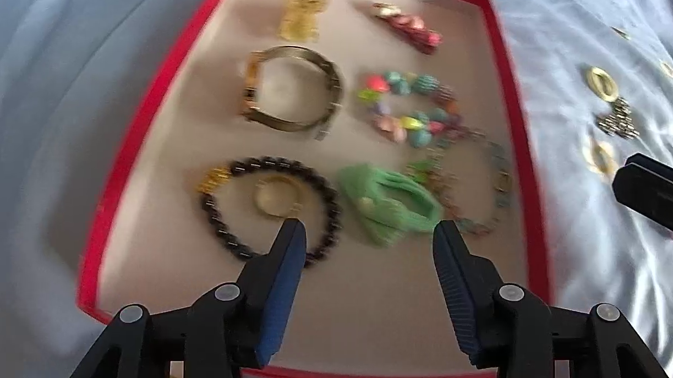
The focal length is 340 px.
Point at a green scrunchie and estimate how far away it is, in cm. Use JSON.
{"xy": [386, 218], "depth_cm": 15.8}
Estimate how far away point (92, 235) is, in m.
0.106
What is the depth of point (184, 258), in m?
0.136
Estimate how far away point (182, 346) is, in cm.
6.1
